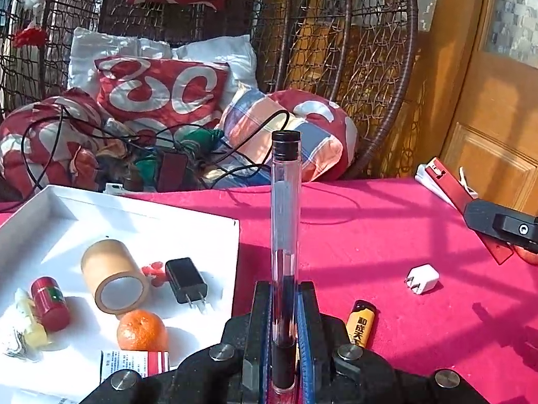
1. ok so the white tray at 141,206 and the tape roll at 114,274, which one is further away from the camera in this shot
the white tray
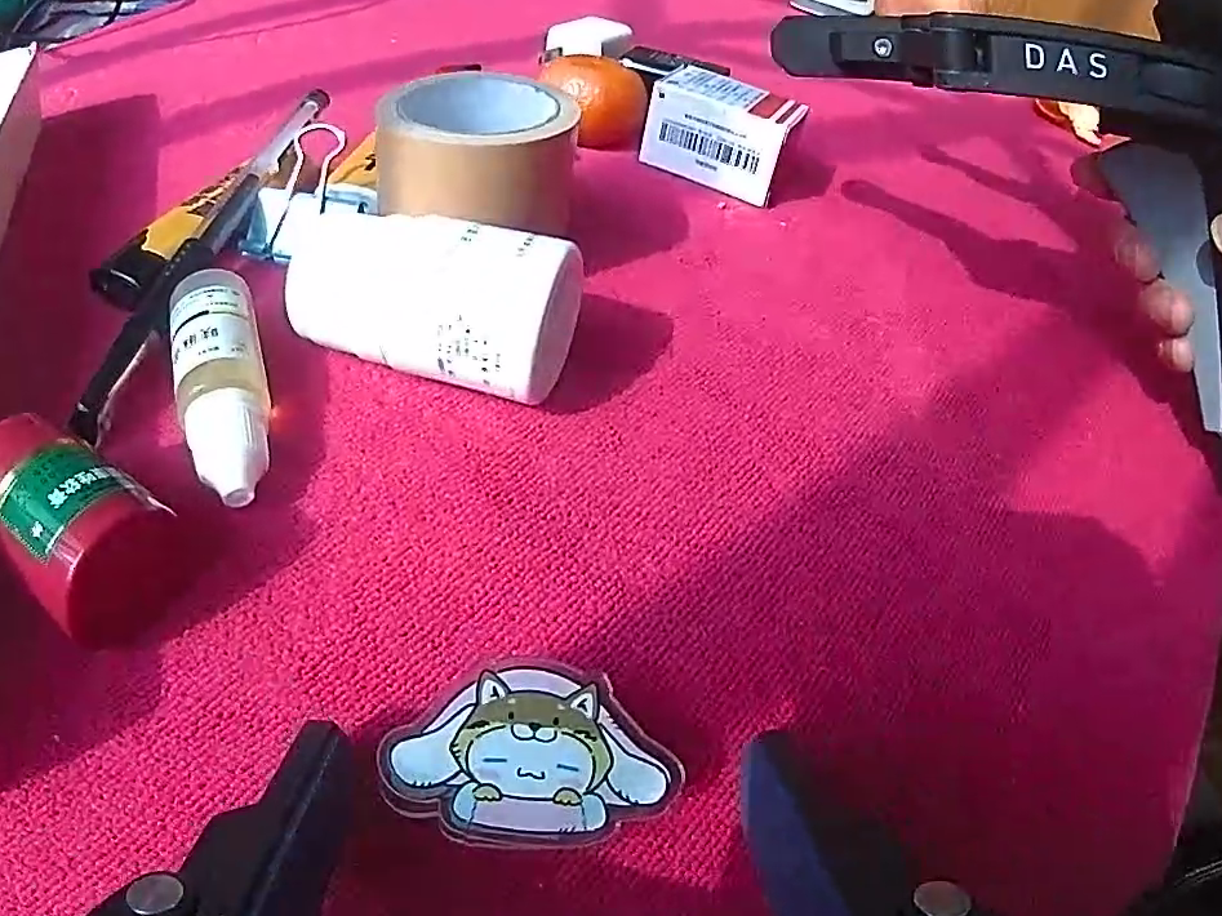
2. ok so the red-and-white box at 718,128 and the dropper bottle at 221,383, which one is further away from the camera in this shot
the red-and-white box
